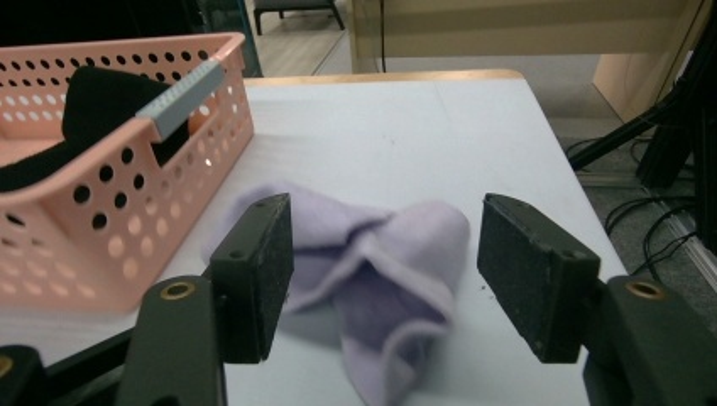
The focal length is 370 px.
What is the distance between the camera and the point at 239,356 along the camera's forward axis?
0.073 meters

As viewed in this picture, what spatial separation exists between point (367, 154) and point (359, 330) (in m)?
0.160

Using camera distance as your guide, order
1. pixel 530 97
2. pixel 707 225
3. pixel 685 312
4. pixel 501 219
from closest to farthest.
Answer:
pixel 685 312, pixel 501 219, pixel 530 97, pixel 707 225

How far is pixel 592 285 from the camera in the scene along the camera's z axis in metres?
0.070

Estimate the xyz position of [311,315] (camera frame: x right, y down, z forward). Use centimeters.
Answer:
(-2.2, 5.5, 18.0)

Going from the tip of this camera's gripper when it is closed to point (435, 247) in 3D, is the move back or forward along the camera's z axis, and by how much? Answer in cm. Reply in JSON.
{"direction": "forward", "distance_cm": 6.3}

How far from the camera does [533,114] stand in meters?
0.315

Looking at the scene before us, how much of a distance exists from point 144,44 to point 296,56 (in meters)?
2.540

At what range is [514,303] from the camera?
8.7 centimetres

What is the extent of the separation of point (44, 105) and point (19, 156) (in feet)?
0.171

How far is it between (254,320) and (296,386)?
0.099m

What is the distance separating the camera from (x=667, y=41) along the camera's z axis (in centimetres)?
128.8

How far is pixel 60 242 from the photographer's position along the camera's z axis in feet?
0.491

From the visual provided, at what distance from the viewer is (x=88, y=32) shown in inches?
49.16

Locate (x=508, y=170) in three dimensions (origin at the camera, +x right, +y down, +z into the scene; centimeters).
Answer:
(10.5, -2.3, 25.7)

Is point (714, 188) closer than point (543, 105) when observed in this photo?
Yes

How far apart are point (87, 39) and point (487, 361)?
1.607 meters

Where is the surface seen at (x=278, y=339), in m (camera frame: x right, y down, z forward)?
(-0.037, 0.064, 0.172)

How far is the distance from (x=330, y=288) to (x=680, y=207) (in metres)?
1.440

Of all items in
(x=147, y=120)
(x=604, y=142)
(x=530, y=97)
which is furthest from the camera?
(x=604, y=142)

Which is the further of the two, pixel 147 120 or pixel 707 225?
pixel 707 225

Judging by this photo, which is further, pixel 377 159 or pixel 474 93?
pixel 474 93

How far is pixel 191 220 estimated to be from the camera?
0.770 ft

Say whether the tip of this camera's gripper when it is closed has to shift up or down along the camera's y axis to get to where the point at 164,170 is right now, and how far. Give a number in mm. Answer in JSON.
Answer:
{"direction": "up", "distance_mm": 25}

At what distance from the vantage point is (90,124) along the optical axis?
241mm

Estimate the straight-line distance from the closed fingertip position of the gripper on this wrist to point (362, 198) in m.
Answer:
0.133

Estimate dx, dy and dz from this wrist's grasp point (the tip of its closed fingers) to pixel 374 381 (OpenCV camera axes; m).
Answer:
(-0.002, 0.065, 0.035)
